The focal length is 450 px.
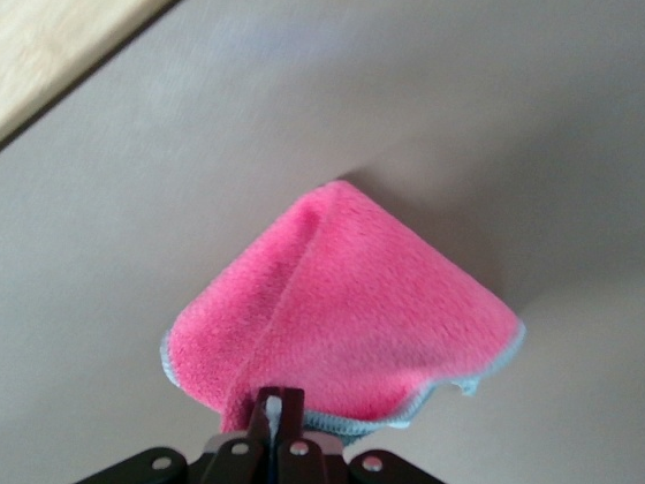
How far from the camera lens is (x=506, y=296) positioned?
0.686 ft

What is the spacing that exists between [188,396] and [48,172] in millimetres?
133

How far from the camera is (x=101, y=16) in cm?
16.5

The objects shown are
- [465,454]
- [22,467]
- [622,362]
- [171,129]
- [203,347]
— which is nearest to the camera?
[203,347]

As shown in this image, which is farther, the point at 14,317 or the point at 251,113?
the point at 14,317

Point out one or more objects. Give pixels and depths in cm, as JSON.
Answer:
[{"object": "pale grey hem", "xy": [406, 411], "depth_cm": 16.5}]

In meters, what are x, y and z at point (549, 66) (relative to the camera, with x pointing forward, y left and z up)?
(0.174, -0.088, 0.068)

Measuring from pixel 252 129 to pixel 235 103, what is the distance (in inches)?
0.49

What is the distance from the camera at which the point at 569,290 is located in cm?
20.7

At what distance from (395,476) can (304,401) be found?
0.050 metres

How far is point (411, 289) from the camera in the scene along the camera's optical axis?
0.168 m

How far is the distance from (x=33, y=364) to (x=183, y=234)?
0.396ft

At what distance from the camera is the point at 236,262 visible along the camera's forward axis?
18.5 cm

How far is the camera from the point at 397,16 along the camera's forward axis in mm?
170

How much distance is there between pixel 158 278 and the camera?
21.4 cm

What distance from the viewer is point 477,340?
169 mm

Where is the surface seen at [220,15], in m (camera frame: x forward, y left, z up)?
(0.173, 0.039, 0.087)

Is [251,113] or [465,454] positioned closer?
[251,113]
